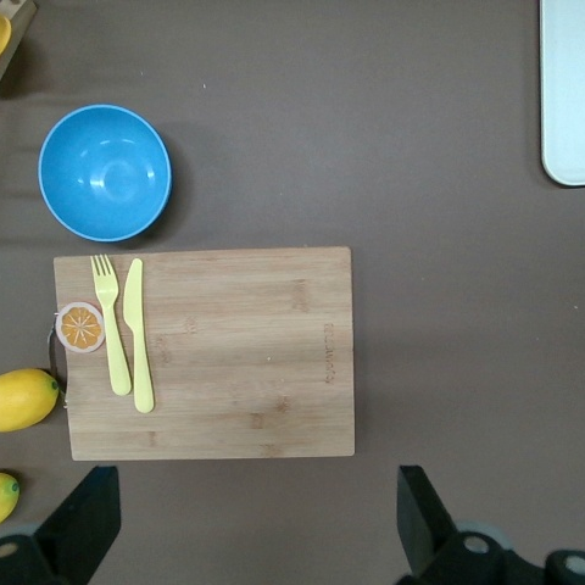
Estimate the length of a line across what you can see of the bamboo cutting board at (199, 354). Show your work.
True size ≈ 32.4 cm
Edge pixels: (67, 357), (352, 351)
Size in the image = √((352 - 67)² + (357 - 351)²) = 285 px
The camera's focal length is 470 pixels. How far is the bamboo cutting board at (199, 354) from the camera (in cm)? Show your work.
Depth = focal length × true size / size in the image = 470 × 32.4 / 285 = 53.4 cm
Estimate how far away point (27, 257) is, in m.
0.54
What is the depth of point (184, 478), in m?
0.56
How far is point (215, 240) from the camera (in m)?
0.53
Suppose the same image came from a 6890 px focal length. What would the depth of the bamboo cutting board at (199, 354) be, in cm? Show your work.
Depth = focal length × true size / size in the image = 6890 × 32.4 / 285 = 783.3 cm
